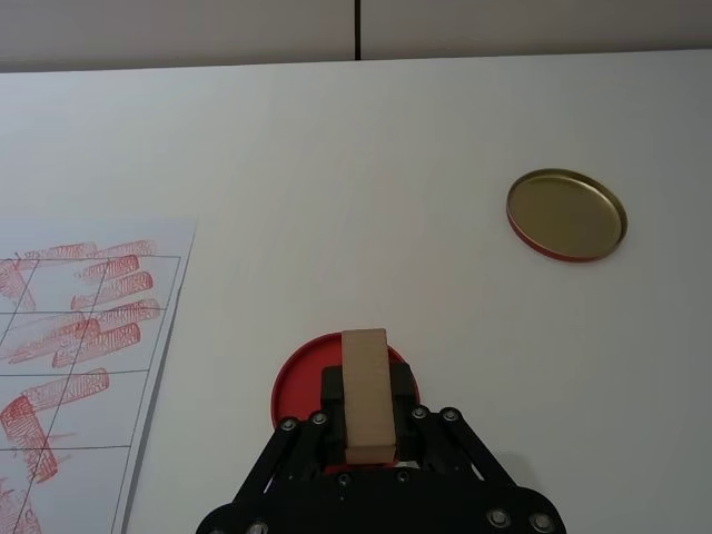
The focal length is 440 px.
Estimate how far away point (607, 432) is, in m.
0.233
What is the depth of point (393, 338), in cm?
26.0
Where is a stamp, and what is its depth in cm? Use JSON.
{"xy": [366, 392], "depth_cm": 17.4}
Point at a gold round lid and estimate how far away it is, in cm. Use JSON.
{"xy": [566, 215], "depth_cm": 31.0}
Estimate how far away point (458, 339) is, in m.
0.259
